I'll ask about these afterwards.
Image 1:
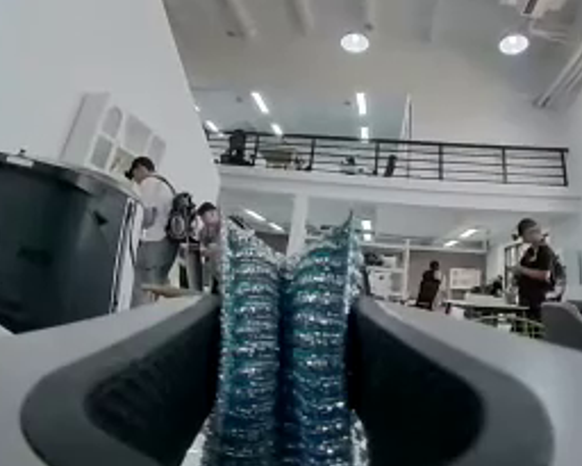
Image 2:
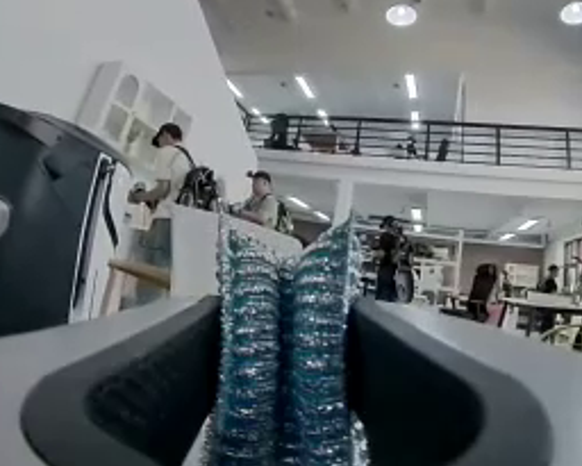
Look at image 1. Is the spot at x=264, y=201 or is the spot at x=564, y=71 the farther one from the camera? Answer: the spot at x=264, y=201
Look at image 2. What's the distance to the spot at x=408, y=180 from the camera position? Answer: 5.59 m
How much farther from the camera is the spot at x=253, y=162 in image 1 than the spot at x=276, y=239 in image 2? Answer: 6.10 m
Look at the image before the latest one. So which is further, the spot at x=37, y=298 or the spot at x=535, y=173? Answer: the spot at x=535, y=173
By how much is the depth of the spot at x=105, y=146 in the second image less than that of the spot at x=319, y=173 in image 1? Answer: 5.28 m
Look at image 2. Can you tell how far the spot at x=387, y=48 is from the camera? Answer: 5.83 m
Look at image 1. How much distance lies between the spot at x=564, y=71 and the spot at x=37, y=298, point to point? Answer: 7.07 m
